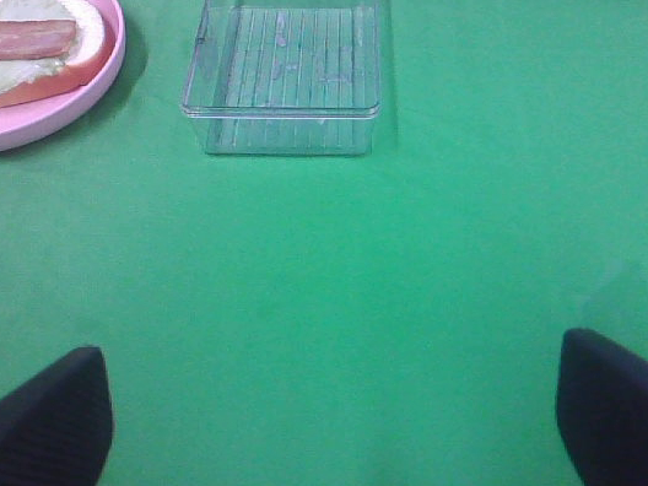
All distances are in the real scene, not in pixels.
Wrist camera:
Q: Measure how far point 104,351 and point 600,66 are from each other. Tell me briefly.
A: About 42.1 cm, straight-line.
Q: Tell me which of point 104,351 and point 210,158 sits nearer to the lens. Tell me briefly.
A: Closer: point 104,351
Q: Depth comparison between point 297,478 and point 491,199: which is farther? Tell me briefly.
A: Point 491,199 is further away.
Q: What's the depth of point 250,478 in this frame? Tell me briefly.
A: Estimated at 32.1 cm.
Q: depth check: point 600,66 vs point 473,303, which is farther
Tell me briefly.
A: Point 600,66.
Q: Please determine how far apart point 210,158 and point 297,478 are. Tell me briefly.
A: My estimate is 22.7 cm.
